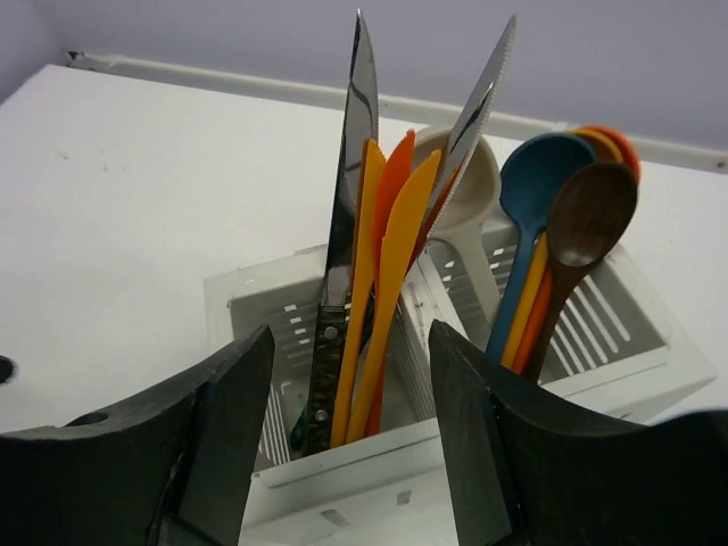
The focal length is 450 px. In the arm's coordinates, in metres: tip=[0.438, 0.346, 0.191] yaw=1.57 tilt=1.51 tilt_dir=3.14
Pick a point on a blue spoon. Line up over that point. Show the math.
Blue spoon: at (542, 164)
Where the gripper would land: (367, 418)
Gap right in the image ≈ 0.081 m
Gap up in the image ≈ 0.077 m
Image right, in the arm's axes = (cos(yaw), sin(yaw)) = (cos(1.57), sin(1.57)) = (0.001, 1.000)
Image up, in the arm's axes = (-sin(yaw), cos(yaw)) = (-1.000, 0.001)
Move = gap right × image right + gap up × image up = 0.081 × (0.001, 1.000) + 0.077 × (-1.000, 0.001) = (-0.077, 0.081) m
Target = tip + move = (0.438, 0.346) + (-0.077, 0.081) = (0.361, 0.427) m
Distance to move = √((-0.077)² + 0.081²) = 0.112 m
Lined up before the move (within 0.02 m)? 0.112 ≥ 0.02, so no
